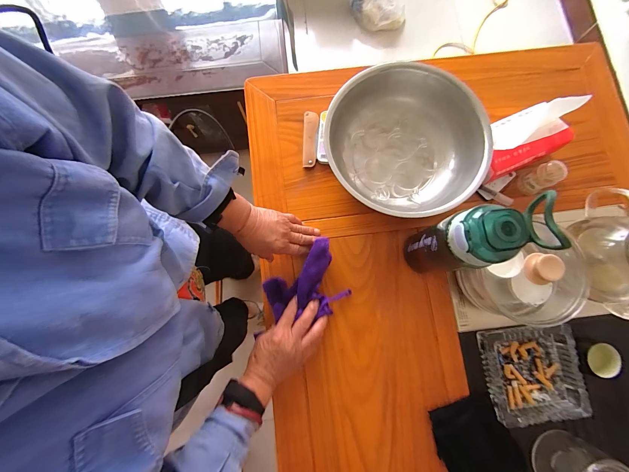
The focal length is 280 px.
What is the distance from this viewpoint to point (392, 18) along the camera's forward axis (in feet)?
4.67

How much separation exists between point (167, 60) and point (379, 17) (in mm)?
1093

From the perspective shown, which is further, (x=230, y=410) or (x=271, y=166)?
(x=271, y=166)

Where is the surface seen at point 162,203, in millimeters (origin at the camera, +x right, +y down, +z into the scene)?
(-198, -42, 364)

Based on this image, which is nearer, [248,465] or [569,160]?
[569,160]

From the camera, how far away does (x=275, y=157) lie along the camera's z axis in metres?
0.57

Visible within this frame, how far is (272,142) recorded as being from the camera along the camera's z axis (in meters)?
0.58

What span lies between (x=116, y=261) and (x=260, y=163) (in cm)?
37.3

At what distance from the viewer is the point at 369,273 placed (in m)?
0.53

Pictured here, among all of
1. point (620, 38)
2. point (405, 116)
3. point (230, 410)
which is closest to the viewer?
point (230, 410)

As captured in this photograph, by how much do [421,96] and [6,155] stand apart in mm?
569

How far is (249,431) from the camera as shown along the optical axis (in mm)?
384

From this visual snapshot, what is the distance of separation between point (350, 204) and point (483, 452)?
48.2 centimetres

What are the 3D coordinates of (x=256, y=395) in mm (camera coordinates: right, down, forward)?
(-86, 239, 418)

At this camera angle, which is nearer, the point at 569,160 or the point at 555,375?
the point at 555,375

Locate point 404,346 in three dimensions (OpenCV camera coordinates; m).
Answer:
(0.162, 0.197, 0.501)

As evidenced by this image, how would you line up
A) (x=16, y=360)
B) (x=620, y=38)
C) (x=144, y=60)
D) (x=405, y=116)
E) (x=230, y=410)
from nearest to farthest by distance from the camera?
(x=16, y=360) < (x=230, y=410) < (x=405, y=116) < (x=144, y=60) < (x=620, y=38)

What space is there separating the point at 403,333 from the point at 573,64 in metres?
0.69

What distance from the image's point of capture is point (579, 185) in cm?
56.5

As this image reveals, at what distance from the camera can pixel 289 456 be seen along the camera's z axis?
19.20 inches

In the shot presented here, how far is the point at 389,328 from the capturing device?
1.665ft

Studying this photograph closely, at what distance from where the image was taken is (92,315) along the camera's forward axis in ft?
0.63

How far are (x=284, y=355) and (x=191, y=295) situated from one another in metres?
0.17
